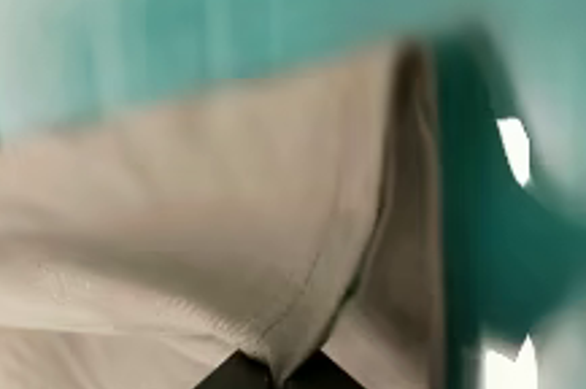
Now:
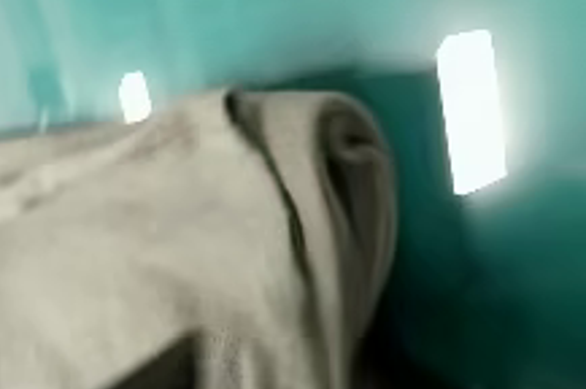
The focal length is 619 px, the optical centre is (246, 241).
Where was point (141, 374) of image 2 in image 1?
on the gripper
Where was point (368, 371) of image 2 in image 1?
on the gripper
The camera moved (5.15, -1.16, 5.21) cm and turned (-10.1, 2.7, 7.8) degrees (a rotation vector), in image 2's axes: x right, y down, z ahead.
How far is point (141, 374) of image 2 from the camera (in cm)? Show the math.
Match in image 1: it moves with the camera, so can't triangulate
Depth by eye ≈ 15.9 cm
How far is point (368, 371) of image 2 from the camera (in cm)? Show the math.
Match in image 1: it moves with the camera, so can't triangulate
Depth by eye ≈ 16.4 cm
